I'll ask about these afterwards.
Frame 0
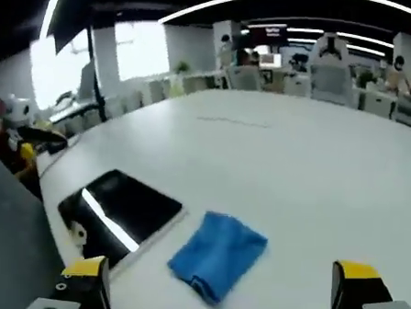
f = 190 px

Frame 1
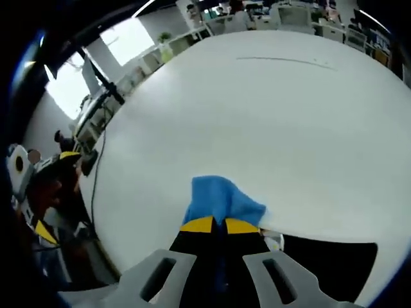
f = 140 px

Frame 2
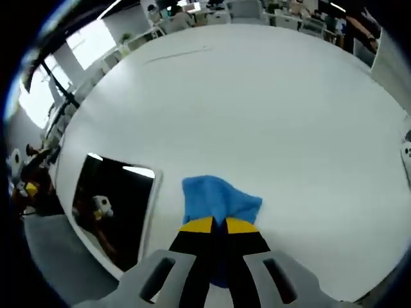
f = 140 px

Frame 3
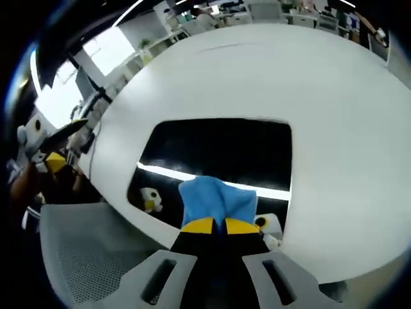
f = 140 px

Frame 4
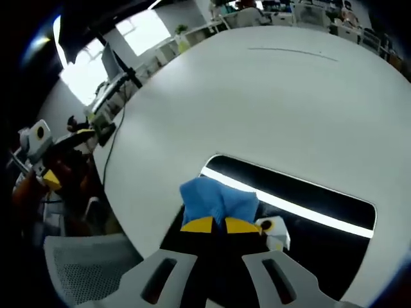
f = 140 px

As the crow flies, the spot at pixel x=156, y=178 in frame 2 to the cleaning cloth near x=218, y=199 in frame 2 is 0.09 meters.
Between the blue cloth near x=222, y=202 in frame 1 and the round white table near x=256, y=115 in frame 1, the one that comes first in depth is the blue cloth.
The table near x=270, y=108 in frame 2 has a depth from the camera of 0.18 meters.
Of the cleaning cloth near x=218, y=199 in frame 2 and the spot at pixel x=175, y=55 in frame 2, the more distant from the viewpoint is the spot at pixel x=175, y=55 in frame 2.
